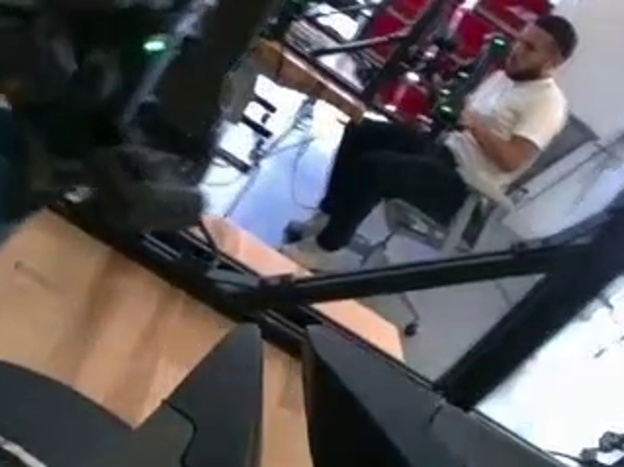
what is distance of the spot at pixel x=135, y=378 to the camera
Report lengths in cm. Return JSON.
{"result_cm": 45.6}
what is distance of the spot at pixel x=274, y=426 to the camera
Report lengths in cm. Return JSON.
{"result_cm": 51.8}
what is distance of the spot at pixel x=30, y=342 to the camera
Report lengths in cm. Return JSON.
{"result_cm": 41.4}
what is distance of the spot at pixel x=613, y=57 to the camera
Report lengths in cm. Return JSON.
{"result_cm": 339.6}
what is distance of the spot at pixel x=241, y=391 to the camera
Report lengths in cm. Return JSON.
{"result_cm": 7.6}
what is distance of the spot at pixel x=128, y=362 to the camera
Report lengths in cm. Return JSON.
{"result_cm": 46.2}
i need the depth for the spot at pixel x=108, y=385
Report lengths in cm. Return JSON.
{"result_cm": 43.2}
